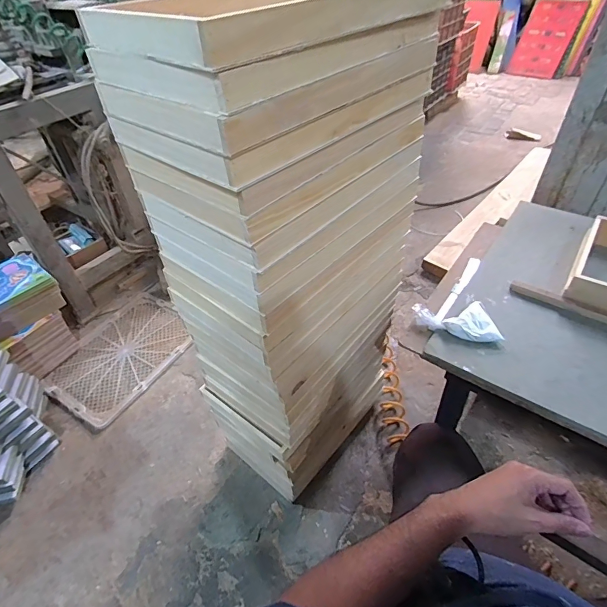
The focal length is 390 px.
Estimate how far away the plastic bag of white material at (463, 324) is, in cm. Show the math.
Edge pixels: (415, 324), (495, 324)
Physical size ~ 15.0 cm
Size in pixels = 495 - 415 = 80 px
Distance = focal length * physical size / size in pixels = 390 * 15.0 / 80 = 73.1 cm
